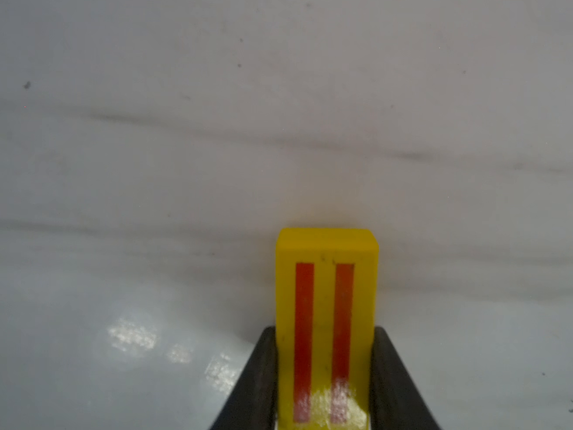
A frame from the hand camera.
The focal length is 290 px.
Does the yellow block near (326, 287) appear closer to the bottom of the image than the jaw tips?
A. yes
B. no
B
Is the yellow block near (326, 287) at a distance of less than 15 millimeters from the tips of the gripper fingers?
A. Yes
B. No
B
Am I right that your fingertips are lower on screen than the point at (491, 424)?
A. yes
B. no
B
